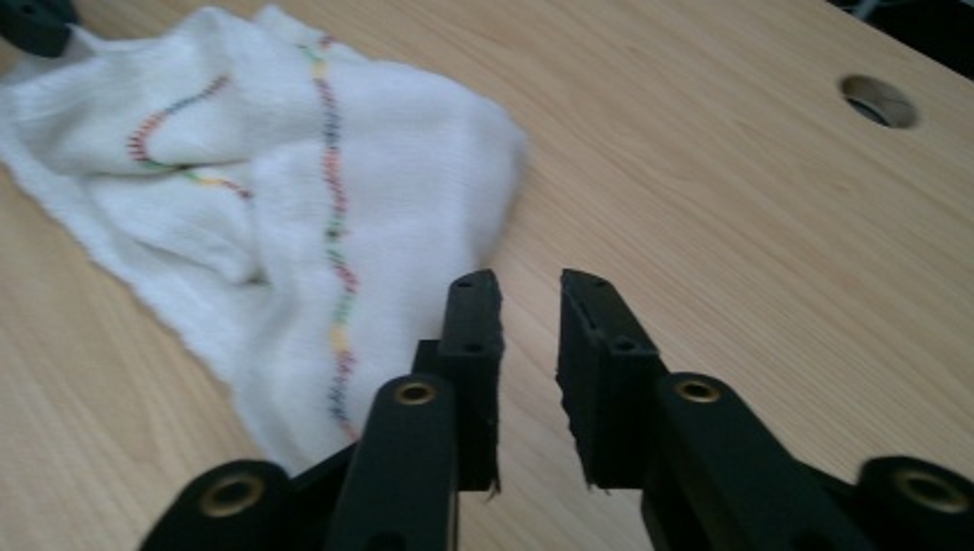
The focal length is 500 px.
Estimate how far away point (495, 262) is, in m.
0.196
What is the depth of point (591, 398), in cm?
7.7
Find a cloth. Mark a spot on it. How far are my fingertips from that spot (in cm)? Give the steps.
Where the fingertips would meet: pixel (525, 304), depth ≈ 11.2 cm
Cloth: pixel (230, 207), depth ≈ 16.7 cm
Ahead = object depth - fingertip depth = 16.7 - 11.2 = 5.5 cm
Right of the fingertips ≈ -9.4 cm
Down from the fingertips ≈ -2.9 cm
Distance = √(ahead² + right² + down²) = √(5.5² + (-9.4)² + (-2.9)²) = 11.3 cm
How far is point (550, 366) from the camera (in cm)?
17.7
